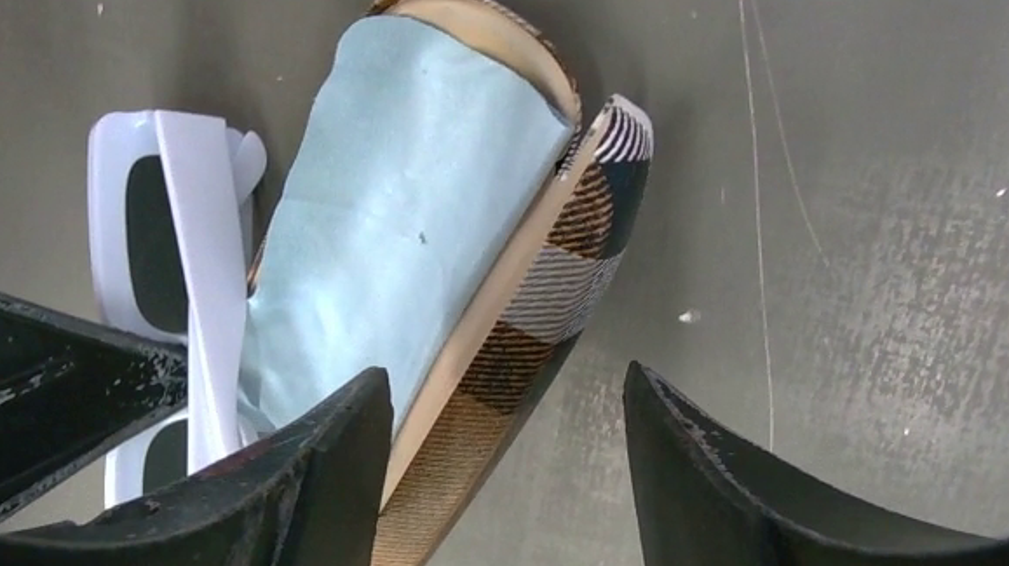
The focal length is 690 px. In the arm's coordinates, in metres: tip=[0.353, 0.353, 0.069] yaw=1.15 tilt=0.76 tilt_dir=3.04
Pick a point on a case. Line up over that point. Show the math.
Case: pixel (527, 333)
Where the gripper would land: (526, 362)
Error right in the picture: about 0.000 m
Error up in the picture: about 0.007 m
Picture right, in the arm's axes = (cos(yaw), sin(yaw)) = (cos(1.15), sin(1.15)) = (0.408, 0.913)
Picture up, in the arm's axes = (-sin(yaw), cos(yaw)) = (-0.913, 0.408)
Move = error right * picture right + error up * picture up = 0.000 * (0.408, 0.913) + 0.007 * (-0.913, 0.408) = (-0.006, 0.003) m
Goal = tip + move = (0.353, 0.353) + (-0.006, 0.003) = (0.347, 0.356) m
Distance to move = sqrt((-0.006)^2 + 0.003^2) = 0.007 m
Already lined up (within 0.02 m)? 0.007 < 0.02, so yes
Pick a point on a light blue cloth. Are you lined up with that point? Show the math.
Light blue cloth: pixel (396, 220)
Where the gripper would land: (526, 362)
Error right in the picture: about -0.036 m
Error up in the picture: about 0.032 m
Picture right, in the arm's axes = (cos(yaw), sin(yaw)) = (cos(1.15), sin(1.15)) = (0.408, 0.913)
Picture up, in the arm's axes = (-sin(yaw), cos(yaw)) = (-0.913, 0.408)
Move = error right * picture right + error up * picture up = -0.036 * (0.408, 0.913) + 0.032 * (-0.913, 0.408) = (-0.044, -0.020) m
Goal = tip + move = (0.353, 0.353) + (-0.044, -0.020) = (0.309, 0.333) m
Distance to move = sqrt((-0.044)^2 + (-0.020)^2) = 0.048 m
Lined up (within 0.02 m)? 0.048 >= 0.02, so no
